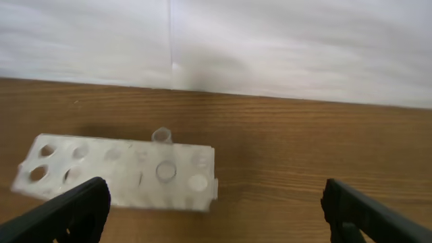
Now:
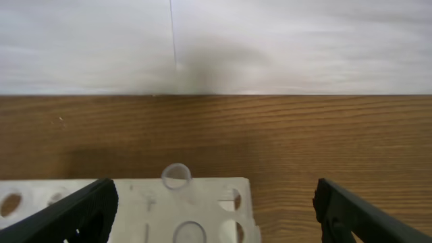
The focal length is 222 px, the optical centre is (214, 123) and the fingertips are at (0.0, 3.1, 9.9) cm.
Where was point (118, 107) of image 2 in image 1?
[123, 95]
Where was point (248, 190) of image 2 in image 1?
[213, 155]
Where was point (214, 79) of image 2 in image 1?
[203, 80]
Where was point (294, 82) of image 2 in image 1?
[268, 86]
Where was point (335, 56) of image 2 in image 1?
[302, 68]
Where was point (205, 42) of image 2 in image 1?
[196, 50]
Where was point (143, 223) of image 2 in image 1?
[138, 170]
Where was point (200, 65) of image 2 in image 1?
[191, 67]
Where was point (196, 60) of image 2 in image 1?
[188, 63]
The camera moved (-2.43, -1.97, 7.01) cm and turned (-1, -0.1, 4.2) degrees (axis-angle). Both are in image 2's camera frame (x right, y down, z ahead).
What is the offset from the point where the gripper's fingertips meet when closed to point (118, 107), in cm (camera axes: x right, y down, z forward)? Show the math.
In image 1: (123, 95)
Lens distortion: small
Without the rotation = (123, 95) rotated by (1, 0.1, -4.2) degrees = (121, 98)
Disparity in y = 98 − 107 = -9 px, too small to triangulate
Depth ≈ 29.2 cm
Right of the camera ≈ -12.8 cm
Down from the camera ≈ -2.1 cm
From the fingertips = (right, down, depth) − fingertips = (-12.8, -2.1, 29.2) − (0.0, 3.1, 9.9) = (-12.8, -5.2, 19.3) cm
If I closed now, would that point be between the fingertips? no
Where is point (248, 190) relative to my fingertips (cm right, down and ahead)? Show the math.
In image 1: (213, 155)
Lens distortion: small
Without the rotation = (213, 155) rotated by (1, 0.1, -4.2) degrees = (216, 151)
Disparity in y = 151 − 190 = -39 px
Pixels from centre = 151 − 123 = 28 px
Depth = (focal length × move down − pixels from centre × move ahead) ÷ disparity = (222 × (-1.97) − 28 × 7.01) ÷ (-39) = (-437.34 − 196.28) ÷ (-39) = -633.62 ÷ (-39) = 16.2 cm
Right of the camera = (x − centre x) × depth ÷ focal length = (248 − 214) × 16.2 ÷ 222 = 2.5 cm
Down from the camera = (y − centre y) × depth ÷ focal length = (190 − 123) × 16.2 ÷ 222 = 4.9 cm
From the fingertips = (right, down, depth) − fingertips = (2.5, 4.9, 16.2) − (0.0, 3.1, 9.9) = (2.5, 1.8, 6.3) cm
If I closed now, would that point be between the fingertips? no
